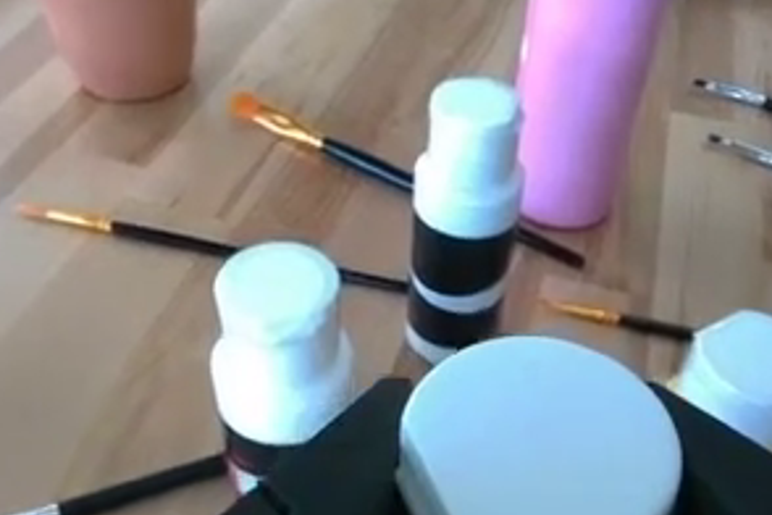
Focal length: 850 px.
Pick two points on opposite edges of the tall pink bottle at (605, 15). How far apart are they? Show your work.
Real span ≈ 4.7 cm
Opposite edges: (531, 1), (660, 26)
Span in pixels = sqrt((660 - 531)^2 + (26 - 1)^2) = 131 px
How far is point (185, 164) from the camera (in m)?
0.377
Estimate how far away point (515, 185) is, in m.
0.256
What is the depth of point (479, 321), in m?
0.285
